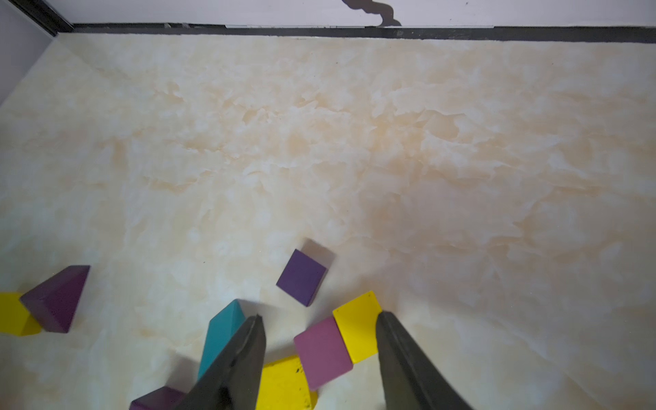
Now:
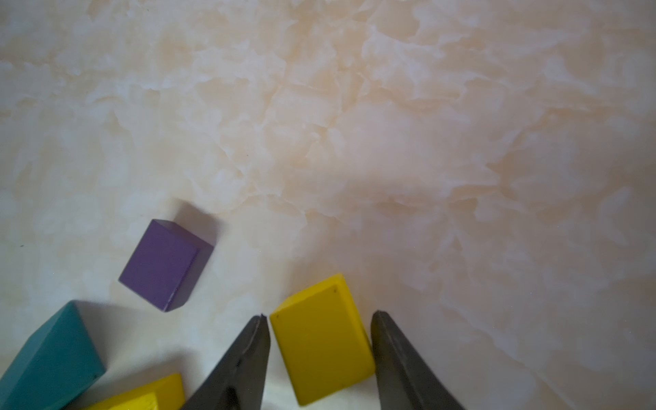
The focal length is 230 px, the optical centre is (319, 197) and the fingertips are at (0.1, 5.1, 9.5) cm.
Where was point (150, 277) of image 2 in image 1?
[296, 284]
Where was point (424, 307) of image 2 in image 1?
[475, 317]
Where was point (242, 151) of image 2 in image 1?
[344, 208]
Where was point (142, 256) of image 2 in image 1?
[290, 271]
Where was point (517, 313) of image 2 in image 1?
[544, 326]
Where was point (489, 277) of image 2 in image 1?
[521, 299]
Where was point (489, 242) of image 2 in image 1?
[519, 275]
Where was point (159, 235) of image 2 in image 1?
[300, 259]
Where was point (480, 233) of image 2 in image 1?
[512, 269]
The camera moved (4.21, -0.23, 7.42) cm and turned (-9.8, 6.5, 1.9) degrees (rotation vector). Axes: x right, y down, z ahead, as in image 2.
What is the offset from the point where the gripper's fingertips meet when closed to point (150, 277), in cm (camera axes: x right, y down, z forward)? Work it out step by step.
Same point in image 1: (296, 284)
Lens distortion: small
With the camera's turn undone = (296, 284) rotated by (9.8, -6.5, -1.9) degrees = (273, 244)
Shift in x = 273 - 150 = 123 px
Pixels from centre = 273 - 319 = -46 px
Depth = (focal length × move right - pixels from centre × move ahead) / shift = (230 × 4.21 - (-46) × 7.42) / 123 = (968.3 - (-341.32)) / 123 = 1309.62 / 123 = 10.6 cm
Right of the camera ≈ -7.8 cm
Down from the camera ≈ 3.5 cm
Offset = (right, down, depth) - fingertips = (-7.8, 3.5, 10.6) - (0.1, 5.1, 9.5) = (-7.9, -1.6, 1.1) cm
If I closed now, would that point be between the fingertips? no
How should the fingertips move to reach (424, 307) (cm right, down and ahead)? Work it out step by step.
Same point in image 1: (475, 317)
Lens distortion: small, but non-square pixels can throw off triangulation
Depth ≈ 10.8 cm
Right of the camera ≈ 4.9 cm
Down from the camera ≈ 4.8 cm
Offset = (right, down, depth) - fingertips = (4.9, 4.8, 10.8) - (0.1, 5.1, 9.5) = (4.8, -0.3, 1.3) cm
If I closed now, would that point be between the fingertips? maybe
